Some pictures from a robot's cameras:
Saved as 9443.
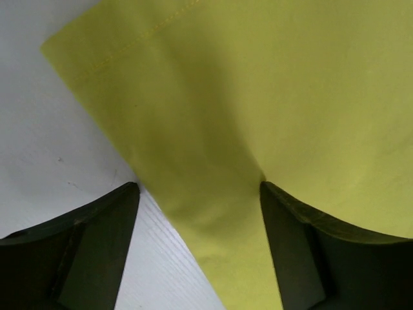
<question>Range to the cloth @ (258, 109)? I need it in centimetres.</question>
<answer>13.6 centimetres</answer>
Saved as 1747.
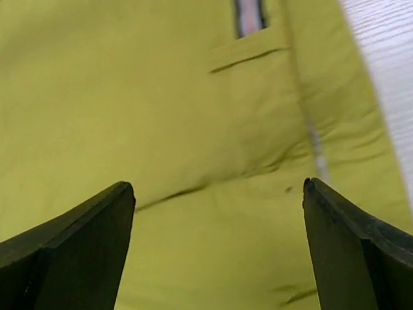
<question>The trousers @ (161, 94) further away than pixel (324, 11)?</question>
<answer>yes</answer>
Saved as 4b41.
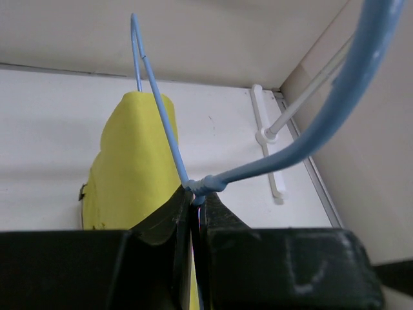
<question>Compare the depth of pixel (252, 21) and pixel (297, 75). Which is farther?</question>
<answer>pixel (297, 75)</answer>
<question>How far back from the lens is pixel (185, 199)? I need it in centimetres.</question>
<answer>11.0 centimetres</answer>
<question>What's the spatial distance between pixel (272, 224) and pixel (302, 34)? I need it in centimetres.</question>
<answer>51.8 centimetres</answer>
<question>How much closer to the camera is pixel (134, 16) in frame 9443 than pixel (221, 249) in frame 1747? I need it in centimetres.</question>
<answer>15.0 centimetres</answer>
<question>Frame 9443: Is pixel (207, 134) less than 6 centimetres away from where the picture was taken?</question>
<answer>no</answer>
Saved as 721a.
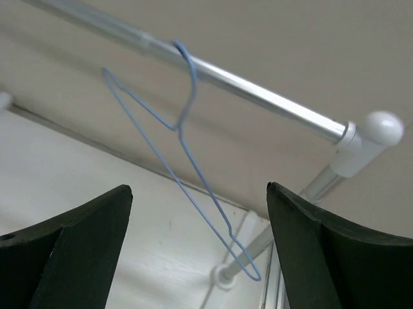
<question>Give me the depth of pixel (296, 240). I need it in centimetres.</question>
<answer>10.1 centimetres</answer>
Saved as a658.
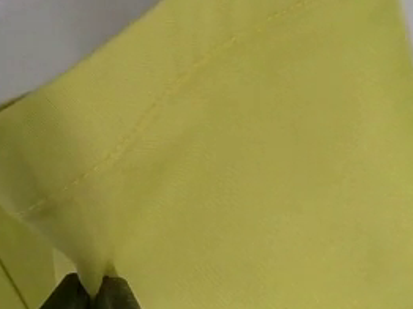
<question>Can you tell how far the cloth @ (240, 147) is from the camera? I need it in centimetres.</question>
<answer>22.9 centimetres</answer>
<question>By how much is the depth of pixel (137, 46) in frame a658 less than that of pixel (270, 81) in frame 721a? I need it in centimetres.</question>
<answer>21.7 centimetres</answer>
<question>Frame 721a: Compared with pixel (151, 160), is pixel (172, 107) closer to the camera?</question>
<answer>yes</answer>
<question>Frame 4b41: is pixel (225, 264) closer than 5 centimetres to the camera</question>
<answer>yes</answer>
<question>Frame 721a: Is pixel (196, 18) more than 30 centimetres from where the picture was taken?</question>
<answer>yes</answer>
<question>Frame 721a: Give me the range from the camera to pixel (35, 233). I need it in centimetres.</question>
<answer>7.8 centimetres</answer>
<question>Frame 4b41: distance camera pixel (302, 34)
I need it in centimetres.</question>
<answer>69.0 centimetres</answer>
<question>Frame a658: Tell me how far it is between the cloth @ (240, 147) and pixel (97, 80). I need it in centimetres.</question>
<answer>5.7 centimetres</answer>
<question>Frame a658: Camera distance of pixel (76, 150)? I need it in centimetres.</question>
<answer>21.3 centimetres</answer>
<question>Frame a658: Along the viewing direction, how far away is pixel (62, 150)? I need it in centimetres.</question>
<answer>21.2 centimetres</answer>
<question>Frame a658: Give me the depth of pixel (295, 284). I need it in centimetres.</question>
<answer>23.6 centimetres</answer>
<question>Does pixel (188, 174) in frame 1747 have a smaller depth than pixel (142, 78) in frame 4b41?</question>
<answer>yes</answer>
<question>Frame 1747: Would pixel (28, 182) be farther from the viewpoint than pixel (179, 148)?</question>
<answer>yes</answer>
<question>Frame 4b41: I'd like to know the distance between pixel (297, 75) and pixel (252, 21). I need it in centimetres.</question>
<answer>28.6 centimetres</answer>
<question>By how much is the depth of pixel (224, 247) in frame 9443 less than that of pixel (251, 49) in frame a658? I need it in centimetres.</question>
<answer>5.2 centimetres</answer>
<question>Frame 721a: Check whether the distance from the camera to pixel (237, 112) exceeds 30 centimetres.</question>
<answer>yes</answer>
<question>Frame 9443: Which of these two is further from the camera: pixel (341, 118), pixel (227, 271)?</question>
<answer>pixel (227, 271)</answer>
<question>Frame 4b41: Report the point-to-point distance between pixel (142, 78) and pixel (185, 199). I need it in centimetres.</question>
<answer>61.2 centimetres</answer>
